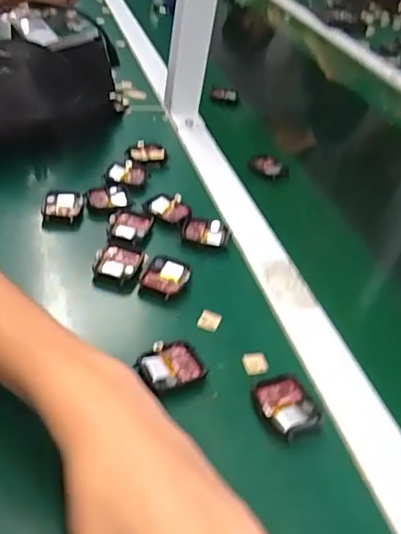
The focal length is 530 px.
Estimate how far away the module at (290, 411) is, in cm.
35.6
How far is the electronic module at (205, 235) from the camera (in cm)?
49.9
